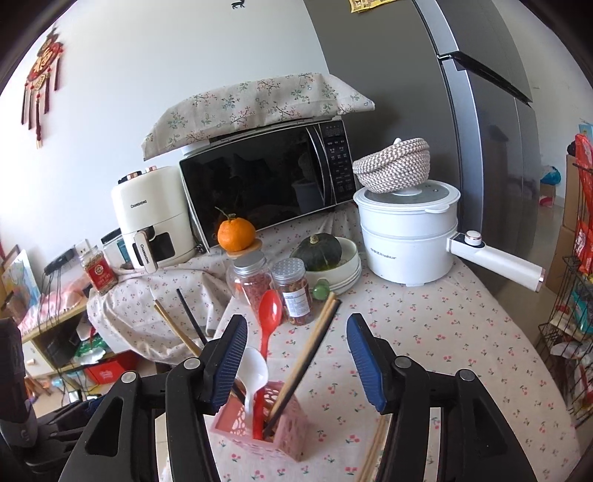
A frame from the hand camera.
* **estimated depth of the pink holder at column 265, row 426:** 19.8cm
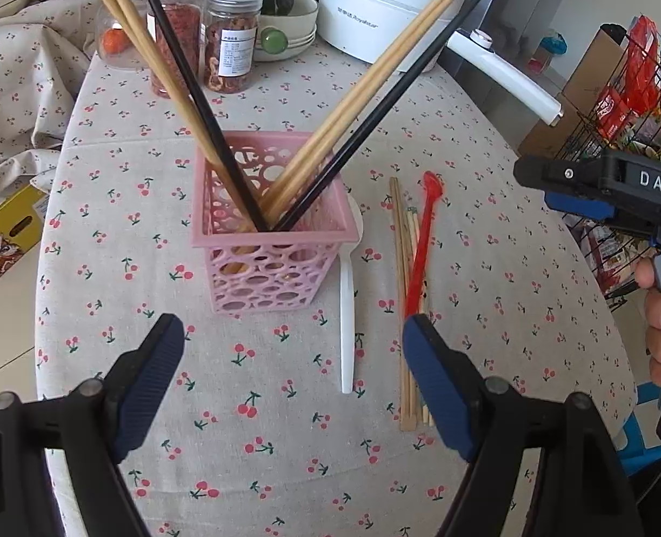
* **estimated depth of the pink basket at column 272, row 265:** 17.4cm
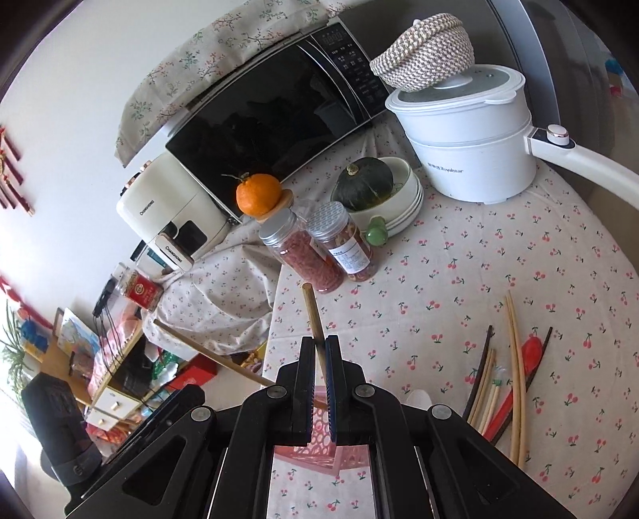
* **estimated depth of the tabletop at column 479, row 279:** 26.7cm
